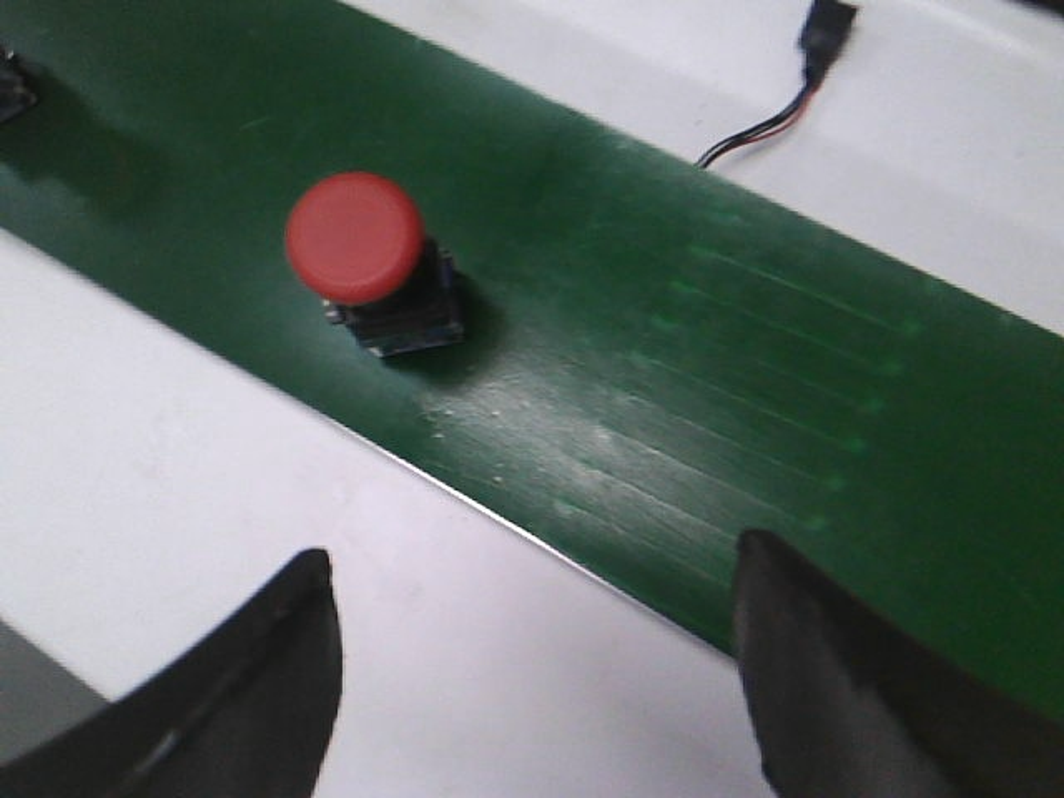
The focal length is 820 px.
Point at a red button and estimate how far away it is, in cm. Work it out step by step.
Pixel: (356, 231)
Opposite edges: (308, 285), (403, 189)
Size in pixels = √((403 - 308)² + (285 - 189)²) = 135 px
Real size ≈ 3.7 cm
Distance from the camera = focal length · real size / size in pixels = 820 · 3.7 / 135 = 22.5 cm
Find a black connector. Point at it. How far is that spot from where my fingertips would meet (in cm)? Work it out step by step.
Where the fingertips would meet: pixel (548, 604), depth ≈ 11.7 cm
Black connector: pixel (825, 32), depth ≈ 36.3 cm
Ahead = object depth - fingertip depth = 36.3 - 11.7 = 24.6 cm
Right of the fingertips ≈ 12.8 cm
Down from the fingertips ≈ -18.4 cm
Distance = √(ahead² + right² + down²) = √(24.6² + 12.8² + (-18.4)²) = 33.3 cm
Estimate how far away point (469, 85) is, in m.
0.31
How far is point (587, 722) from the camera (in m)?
0.33
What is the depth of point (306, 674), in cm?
9.7
